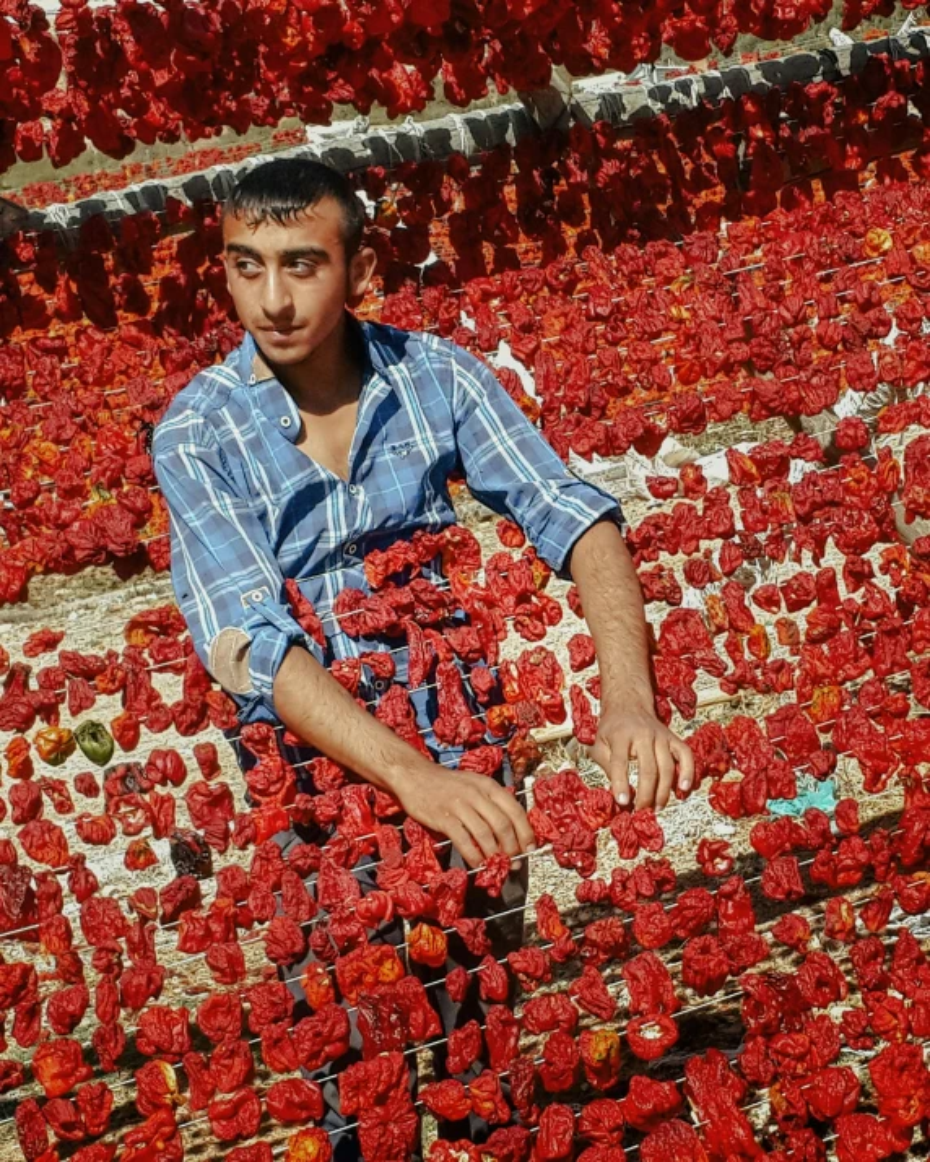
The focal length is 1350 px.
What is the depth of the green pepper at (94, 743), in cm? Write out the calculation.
Edges: (80, 723), (109, 762)
Physical size ≈ 9.0 cm
Size in the image = sqrt((109 - 80)^2 + (762 - 723)^2) = 49 px
Distance from the camera = focal length * physical size / size in the image = 1350 * 9.0 / 49 = 248.0 cm
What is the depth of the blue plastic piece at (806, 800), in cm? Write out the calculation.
Edges: (767, 805), (836, 796)
Physical size ≈ 16.4 cm
Size in the image = sqrt((836 - 767)^2 + (805 - 796)^2) = 70 px
Distance from the camera = focal length * physical size / size in the image = 1350 * 16.4 / 70 = 316.3 cm
